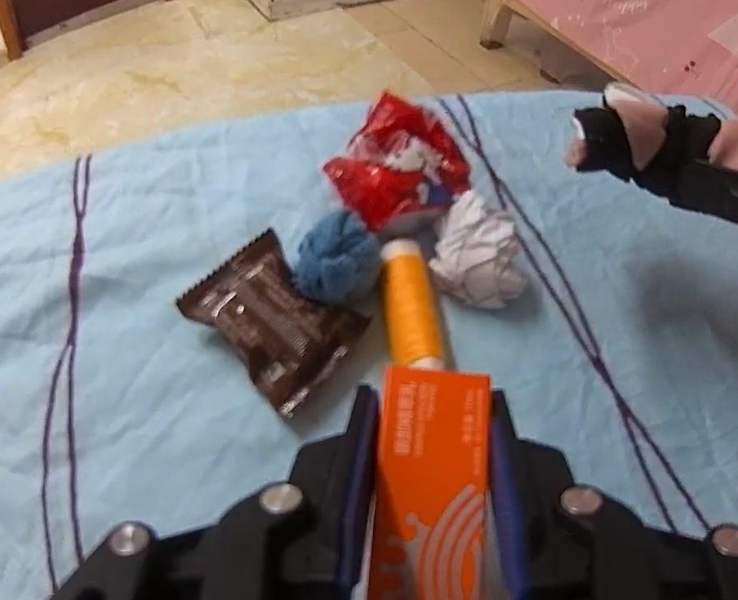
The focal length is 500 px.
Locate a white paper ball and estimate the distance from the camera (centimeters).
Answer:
(476,260), 17.9 centimeters

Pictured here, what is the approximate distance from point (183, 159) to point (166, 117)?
1.44m

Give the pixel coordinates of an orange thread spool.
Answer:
(412, 310)

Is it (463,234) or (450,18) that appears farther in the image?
(450,18)

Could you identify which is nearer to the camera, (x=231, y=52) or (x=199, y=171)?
(x=199, y=171)

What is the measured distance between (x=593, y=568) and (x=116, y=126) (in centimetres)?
174.0

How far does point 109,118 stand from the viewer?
1.47 meters

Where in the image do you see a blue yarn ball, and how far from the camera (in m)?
(335, 255), 0.171 m

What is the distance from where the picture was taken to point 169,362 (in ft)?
0.57

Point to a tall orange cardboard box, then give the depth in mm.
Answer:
[429,580], 87 mm

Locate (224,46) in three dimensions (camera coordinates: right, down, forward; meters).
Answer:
(-0.584, -0.967, 1.714)

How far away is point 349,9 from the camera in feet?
6.27

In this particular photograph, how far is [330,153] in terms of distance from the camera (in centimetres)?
23.7

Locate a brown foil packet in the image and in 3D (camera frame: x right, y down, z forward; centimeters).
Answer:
[275, 330], at (-3.2, 1.0, 17.1)

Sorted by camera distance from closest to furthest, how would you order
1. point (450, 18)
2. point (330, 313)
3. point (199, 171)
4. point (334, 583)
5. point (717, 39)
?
point (334, 583) < point (330, 313) < point (199, 171) < point (717, 39) < point (450, 18)

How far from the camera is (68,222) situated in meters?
0.21

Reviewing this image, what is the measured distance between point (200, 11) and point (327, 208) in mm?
2236

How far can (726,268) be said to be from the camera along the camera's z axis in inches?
8.33

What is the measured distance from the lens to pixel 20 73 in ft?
5.53

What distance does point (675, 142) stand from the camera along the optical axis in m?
0.15

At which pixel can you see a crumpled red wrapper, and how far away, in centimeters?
(397,164), 19.2 centimeters

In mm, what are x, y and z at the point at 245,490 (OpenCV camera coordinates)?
(-41, 61, 151)
